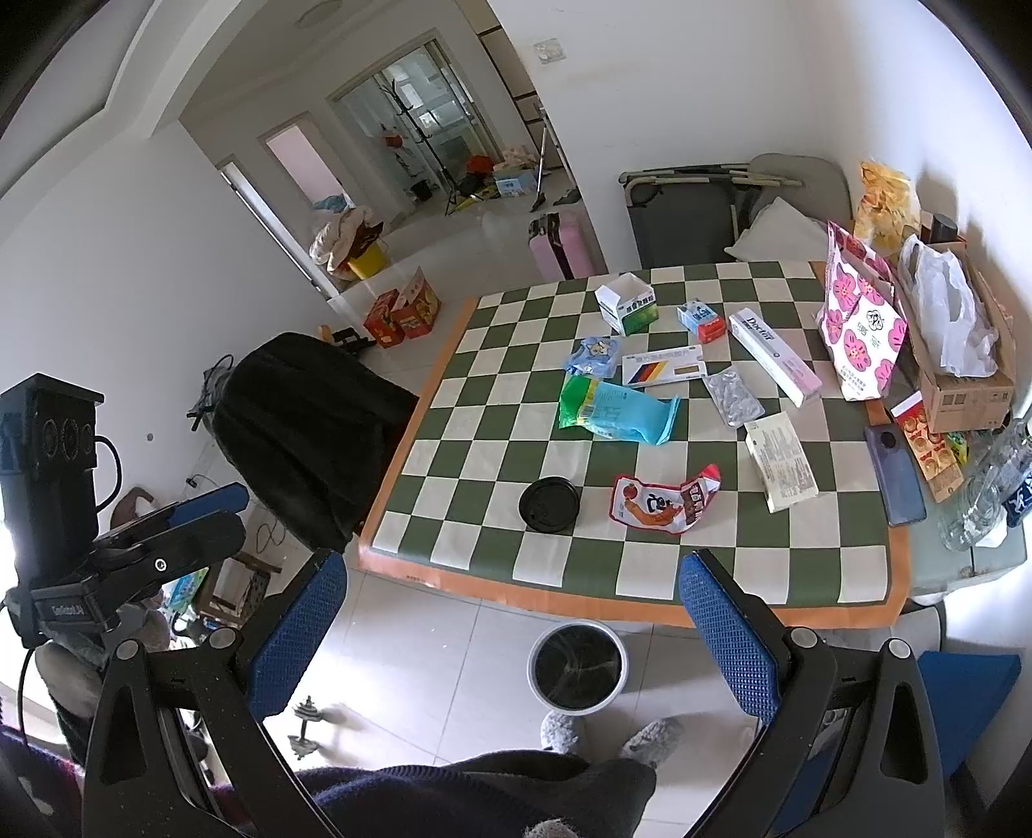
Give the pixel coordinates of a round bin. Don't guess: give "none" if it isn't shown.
(576,666)
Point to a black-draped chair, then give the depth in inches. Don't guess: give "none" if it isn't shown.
(302,419), 42 inches
